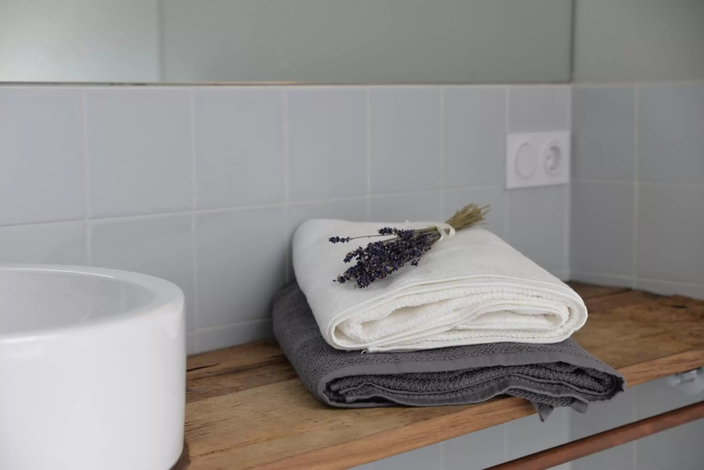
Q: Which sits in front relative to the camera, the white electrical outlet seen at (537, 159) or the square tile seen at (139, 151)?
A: the square tile
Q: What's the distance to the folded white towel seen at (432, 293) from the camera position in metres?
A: ~1.22 meters
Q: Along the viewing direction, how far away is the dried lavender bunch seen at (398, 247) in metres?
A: ~1.28 meters
